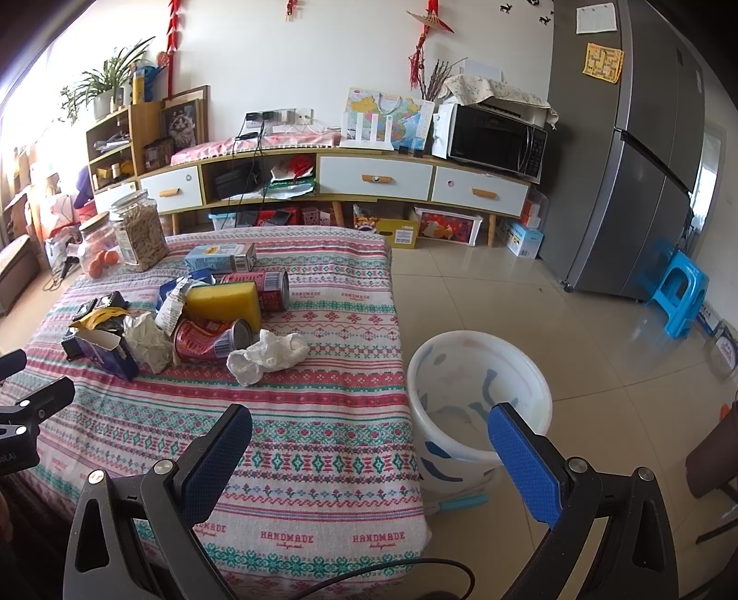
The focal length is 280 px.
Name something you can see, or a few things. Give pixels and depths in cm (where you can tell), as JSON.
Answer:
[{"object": "yellow sponge", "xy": [226, 302], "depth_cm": 29.5}, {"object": "blue stool", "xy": [677, 295]}, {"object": "torn blue box", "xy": [104, 350]}, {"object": "white bin", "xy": [479, 411], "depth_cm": 44.3}, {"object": "grey fridge", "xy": [645, 152]}, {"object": "TV cabinet", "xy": [369, 175], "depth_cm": 107.3}]

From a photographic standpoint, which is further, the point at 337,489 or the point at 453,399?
the point at 453,399

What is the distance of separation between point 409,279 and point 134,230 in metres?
0.891

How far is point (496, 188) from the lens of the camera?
3.632 feet

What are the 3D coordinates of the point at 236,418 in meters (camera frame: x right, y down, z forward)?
(-0.051, 0.035, 0.095)

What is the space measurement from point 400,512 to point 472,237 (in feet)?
4.438

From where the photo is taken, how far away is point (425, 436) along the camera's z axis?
0.271m

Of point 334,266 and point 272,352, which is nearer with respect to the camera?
point 272,352

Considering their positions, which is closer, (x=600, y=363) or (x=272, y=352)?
(x=272, y=352)

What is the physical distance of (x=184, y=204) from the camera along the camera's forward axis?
1.050 metres

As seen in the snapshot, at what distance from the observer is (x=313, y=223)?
4.231 feet

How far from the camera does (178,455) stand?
202 millimetres

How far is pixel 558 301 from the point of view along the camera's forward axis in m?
1.053

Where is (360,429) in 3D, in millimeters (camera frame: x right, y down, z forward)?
(-10, 99, 257)

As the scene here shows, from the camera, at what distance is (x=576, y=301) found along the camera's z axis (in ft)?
3.505

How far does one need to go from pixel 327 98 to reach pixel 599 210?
133.6 centimetres

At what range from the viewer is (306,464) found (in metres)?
0.218

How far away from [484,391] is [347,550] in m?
0.331
